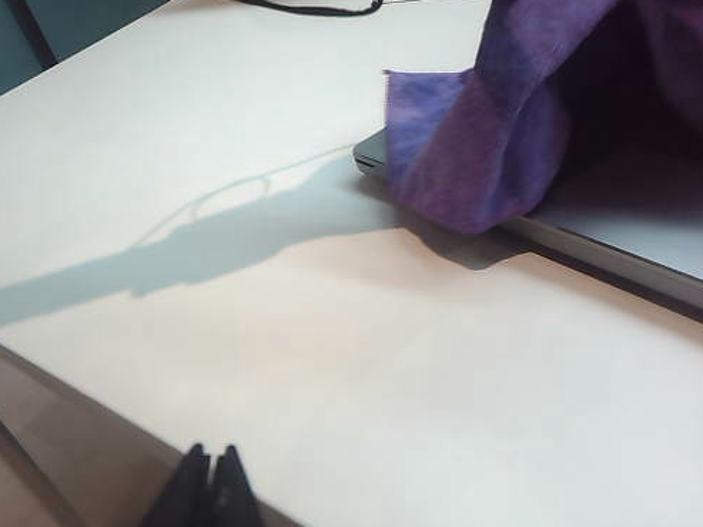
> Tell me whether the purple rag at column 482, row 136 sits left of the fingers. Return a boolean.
false
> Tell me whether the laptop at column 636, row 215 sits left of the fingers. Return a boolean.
false
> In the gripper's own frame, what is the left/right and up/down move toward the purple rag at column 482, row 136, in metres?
0.100 metres to the right, then 0.042 metres down
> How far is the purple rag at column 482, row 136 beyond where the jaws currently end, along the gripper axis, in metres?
approximately 0.216 metres
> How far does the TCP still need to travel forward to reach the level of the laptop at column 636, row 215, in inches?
approximately 7.5 inches
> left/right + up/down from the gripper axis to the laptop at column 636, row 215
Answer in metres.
0.165 metres to the right, then 0.068 metres down
